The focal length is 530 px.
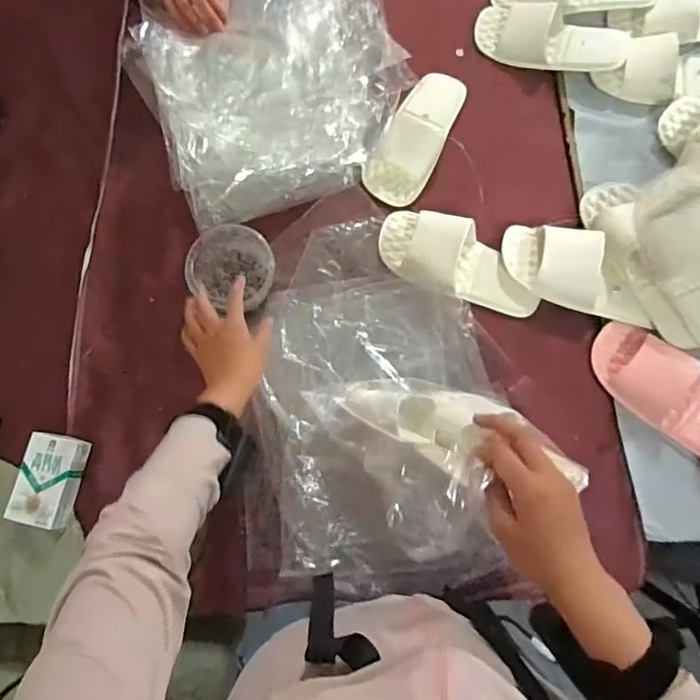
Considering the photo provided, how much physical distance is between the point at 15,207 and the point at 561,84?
2.794 ft

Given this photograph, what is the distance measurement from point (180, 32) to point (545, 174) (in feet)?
1.98

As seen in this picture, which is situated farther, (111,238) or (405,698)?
(111,238)

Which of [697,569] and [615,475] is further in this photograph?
[697,569]

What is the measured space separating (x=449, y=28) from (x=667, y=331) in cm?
56.7

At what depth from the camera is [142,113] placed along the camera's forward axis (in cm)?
77.1

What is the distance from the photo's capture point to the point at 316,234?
2.490 feet

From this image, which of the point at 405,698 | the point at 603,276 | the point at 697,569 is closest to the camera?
the point at 405,698

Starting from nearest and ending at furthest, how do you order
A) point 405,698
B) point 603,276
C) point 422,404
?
point 405,698
point 422,404
point 603,276

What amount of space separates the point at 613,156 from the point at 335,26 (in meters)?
0.46

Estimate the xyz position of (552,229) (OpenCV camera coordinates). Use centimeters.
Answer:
(27.0, -16.3, 72.9)

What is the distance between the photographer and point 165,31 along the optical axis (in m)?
0.79

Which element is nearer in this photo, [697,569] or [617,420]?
[617,420]

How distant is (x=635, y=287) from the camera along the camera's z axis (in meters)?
0.72

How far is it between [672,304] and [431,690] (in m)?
0.59

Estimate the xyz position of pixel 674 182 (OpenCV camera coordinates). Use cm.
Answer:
(39.1, -20.4, 66.6)

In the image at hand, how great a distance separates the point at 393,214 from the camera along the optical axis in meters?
0.77

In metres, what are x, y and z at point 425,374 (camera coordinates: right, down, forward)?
(0.099, 0.031, 0.727)

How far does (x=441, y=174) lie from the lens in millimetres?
772

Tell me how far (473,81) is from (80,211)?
0.64 meters

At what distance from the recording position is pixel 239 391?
56.0cm

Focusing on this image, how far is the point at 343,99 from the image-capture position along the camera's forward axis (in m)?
0.76

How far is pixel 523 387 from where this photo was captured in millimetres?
721
